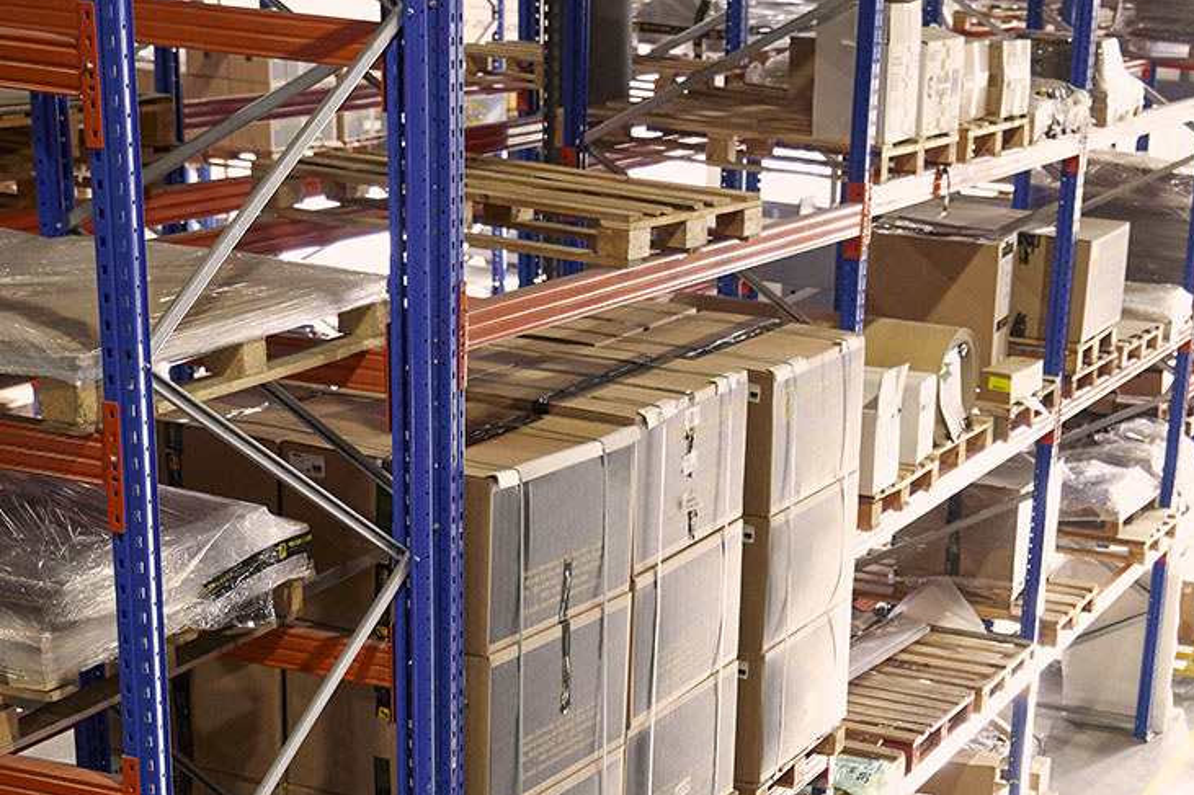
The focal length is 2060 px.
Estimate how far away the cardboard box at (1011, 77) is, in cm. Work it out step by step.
Opposite edges: (1010, 36), (1006, 119)
True span ≈ 37.2 cm
Apparent span = √((1010 - 1006)² + (119 - 36)²) = 83 px
Depth = focal length · true span / apparent span = 2060 · 37.2 / 83 = 923.3 cm
